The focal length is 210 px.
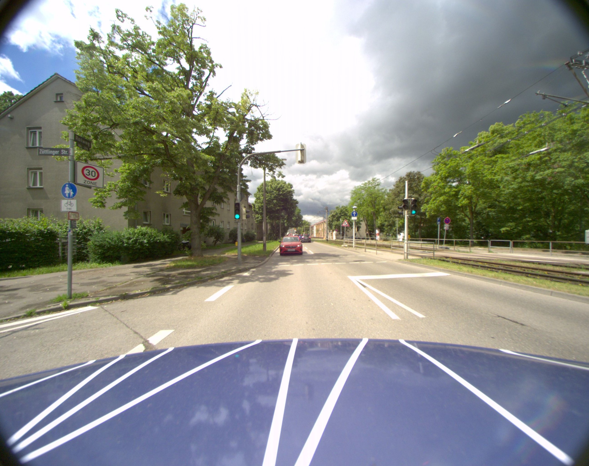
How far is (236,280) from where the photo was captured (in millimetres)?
7749

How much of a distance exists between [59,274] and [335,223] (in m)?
69.1

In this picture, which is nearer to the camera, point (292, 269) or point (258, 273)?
point (258, 273)

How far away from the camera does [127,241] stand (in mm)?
11579

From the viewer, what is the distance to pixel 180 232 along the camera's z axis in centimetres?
1580

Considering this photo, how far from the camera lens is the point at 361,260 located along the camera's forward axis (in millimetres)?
11397

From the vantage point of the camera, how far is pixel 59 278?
8.12 m

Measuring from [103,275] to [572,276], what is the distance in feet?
57.9

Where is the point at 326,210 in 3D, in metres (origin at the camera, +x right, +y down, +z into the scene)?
(7.39, -6.04, 49.58)

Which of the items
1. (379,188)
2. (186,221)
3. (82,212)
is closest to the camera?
(82,212)

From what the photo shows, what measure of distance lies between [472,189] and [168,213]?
97.2ft

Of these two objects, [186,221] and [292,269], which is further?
[186,221]

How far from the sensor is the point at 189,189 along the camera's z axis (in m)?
10.7

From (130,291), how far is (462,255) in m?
17.5

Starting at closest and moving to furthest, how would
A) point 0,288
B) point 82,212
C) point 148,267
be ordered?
point 0,288 < point 148,267 < point 82,212

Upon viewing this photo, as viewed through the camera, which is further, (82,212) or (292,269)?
(82,212)

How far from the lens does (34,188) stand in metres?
14.1

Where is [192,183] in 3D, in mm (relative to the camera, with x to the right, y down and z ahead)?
(-4795, -2399, 9590)

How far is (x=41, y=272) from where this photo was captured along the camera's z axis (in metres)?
8.77

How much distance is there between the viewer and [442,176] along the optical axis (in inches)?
951

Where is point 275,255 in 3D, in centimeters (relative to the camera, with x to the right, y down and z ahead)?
(-156, 160, 1619)

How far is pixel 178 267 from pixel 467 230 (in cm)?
4156

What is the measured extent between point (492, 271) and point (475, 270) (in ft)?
3.60
